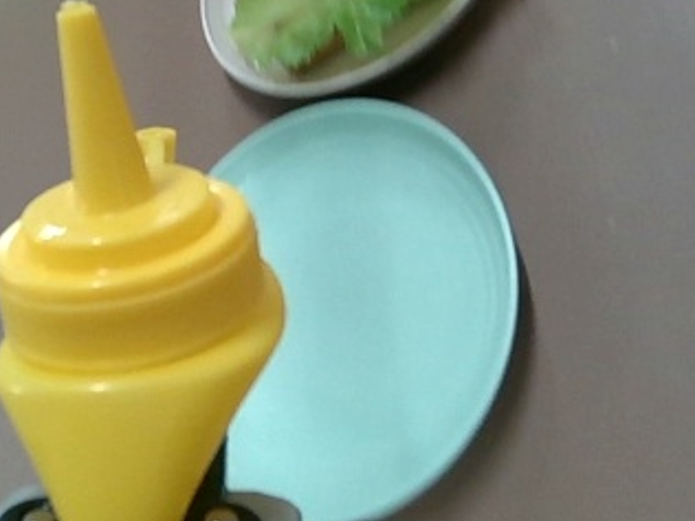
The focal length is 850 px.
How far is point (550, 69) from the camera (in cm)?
39.2
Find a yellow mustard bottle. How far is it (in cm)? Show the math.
Pixel: (137, 293)
Edges: (1, 312), (252, 380)
Size in pixels = sqrt((252 - 1)**2 + (380 - 312)**2) = 260 px
Actual size ~ 3.5 cm
Distance = focal length * actual size / size in pixels = 850 * 3.5 / 260 = 11.4 cm
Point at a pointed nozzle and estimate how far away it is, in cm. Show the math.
Pixel: (108, 165)
Edges: (61, 7), (119, 210)
Size in pixels = sqrt((119 - 61)**2 + (210 - 7)**2) = 211 px
Actual size ~ 2.9 cm
Distance = focal length * actual size / size in pixels = 850 * 2.9 / 211 = 11.7 cm
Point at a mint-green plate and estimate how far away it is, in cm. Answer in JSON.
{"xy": [383, 220], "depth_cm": 40.7}
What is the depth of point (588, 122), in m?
0.371
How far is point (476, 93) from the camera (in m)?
0.410
